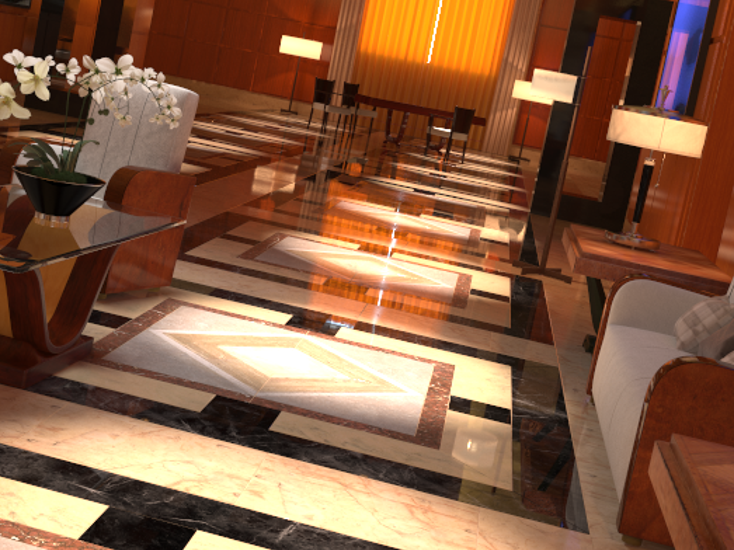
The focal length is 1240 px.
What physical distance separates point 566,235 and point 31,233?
11.1ft

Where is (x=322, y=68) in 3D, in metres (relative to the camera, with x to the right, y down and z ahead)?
(-0.91, -4.23, 25.24)

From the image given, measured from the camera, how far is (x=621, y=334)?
5096mm

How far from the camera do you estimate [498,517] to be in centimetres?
380

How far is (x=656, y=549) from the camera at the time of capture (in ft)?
12.6

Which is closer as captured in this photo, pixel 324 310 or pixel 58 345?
pixel 58 345

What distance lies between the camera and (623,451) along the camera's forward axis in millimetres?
3967

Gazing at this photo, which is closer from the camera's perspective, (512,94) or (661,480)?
(661,480)

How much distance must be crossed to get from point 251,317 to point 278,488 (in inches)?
85.2

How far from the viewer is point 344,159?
52.4ft

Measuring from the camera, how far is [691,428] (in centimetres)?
369

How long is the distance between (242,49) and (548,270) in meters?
17.4

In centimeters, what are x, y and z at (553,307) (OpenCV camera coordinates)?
(113, 19, 777)

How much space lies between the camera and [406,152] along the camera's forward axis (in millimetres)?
19910

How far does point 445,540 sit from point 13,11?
11.6 m

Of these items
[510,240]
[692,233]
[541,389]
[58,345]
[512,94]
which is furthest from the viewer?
[512,94]

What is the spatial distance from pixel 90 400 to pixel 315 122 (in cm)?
1949

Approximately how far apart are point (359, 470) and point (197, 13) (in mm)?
22538

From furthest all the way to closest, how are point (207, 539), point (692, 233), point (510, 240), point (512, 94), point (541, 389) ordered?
point (512, 94)
point (510, 240)
point (692, 233)
point (541, 389)
point (207, 539)

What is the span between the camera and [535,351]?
634 cm

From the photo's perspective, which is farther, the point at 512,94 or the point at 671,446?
the point at 512,94

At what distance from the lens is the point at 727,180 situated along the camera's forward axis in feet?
28.5

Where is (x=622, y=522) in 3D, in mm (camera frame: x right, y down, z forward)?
(732, 711, 3757)
